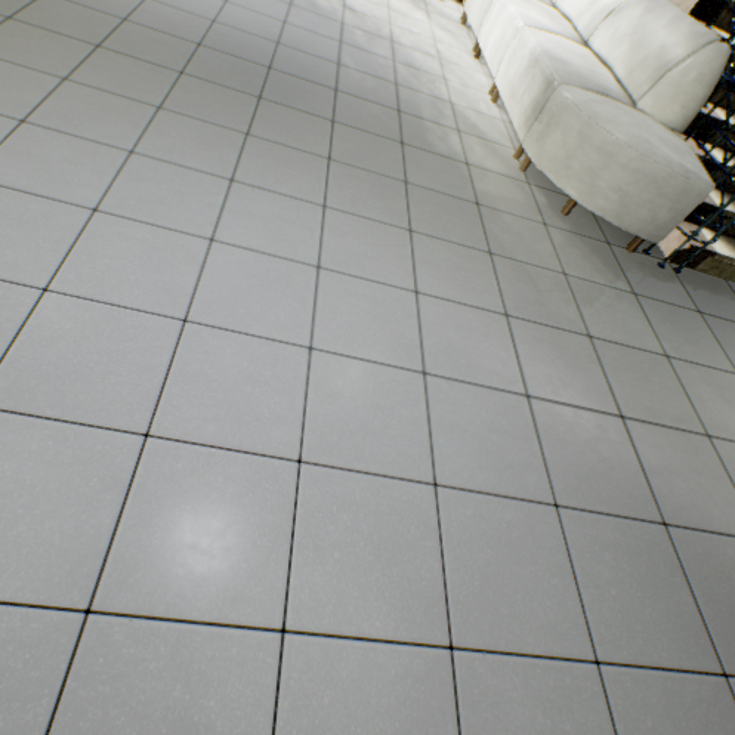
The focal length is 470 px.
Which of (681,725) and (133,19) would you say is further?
(133,19)

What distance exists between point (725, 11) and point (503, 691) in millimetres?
4962

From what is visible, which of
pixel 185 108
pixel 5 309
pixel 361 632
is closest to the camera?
pixel 361 632

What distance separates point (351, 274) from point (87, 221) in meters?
1.17

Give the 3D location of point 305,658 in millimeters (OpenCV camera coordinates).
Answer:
(-171, 774, 1282)

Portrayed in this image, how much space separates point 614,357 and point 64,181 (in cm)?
281

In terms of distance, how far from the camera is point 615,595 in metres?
1.74

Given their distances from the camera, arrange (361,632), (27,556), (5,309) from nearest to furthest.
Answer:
(27,556)
(361,632)
(5,309)

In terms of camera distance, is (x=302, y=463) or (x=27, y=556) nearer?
(x=27, y=556)

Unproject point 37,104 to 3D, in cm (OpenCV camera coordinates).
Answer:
(-166, -133, 222)

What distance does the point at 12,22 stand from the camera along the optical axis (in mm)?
2571

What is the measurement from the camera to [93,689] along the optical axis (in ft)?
3.57

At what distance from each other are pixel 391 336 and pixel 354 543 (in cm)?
92

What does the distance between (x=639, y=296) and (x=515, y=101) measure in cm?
187

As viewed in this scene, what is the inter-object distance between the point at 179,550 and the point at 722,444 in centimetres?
252

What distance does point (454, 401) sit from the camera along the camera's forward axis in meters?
2.01

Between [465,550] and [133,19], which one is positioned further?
[133,19]

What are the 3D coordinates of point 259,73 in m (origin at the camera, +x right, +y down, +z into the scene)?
(-0.77, -2.07, 3.20)

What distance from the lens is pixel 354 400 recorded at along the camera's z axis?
1.83 meters

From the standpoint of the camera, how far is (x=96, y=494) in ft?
4.34

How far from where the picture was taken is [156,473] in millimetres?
1413

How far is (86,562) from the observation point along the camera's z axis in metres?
1.22

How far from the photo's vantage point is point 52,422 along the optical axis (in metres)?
1.39
